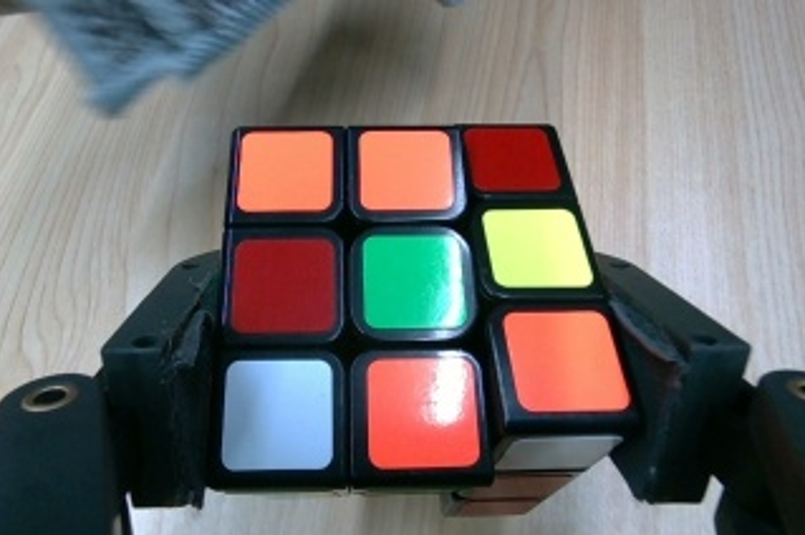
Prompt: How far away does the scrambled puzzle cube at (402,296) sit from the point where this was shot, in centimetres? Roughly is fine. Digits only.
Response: 9

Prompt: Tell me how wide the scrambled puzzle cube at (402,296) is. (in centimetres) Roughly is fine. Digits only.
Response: 6

